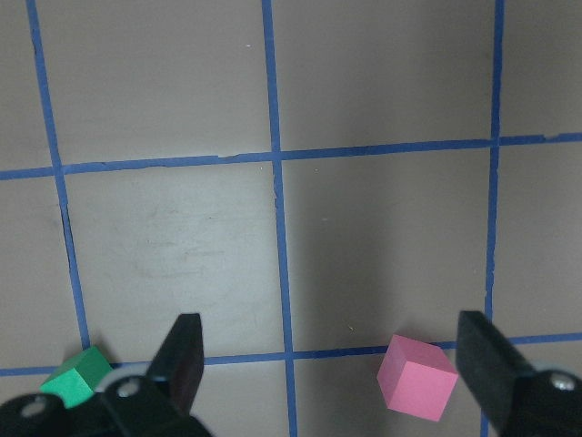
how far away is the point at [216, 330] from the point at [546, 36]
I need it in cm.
~48.2 cm.

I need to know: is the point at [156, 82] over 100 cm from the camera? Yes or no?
No.

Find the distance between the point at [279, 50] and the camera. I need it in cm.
~44.1 cm.

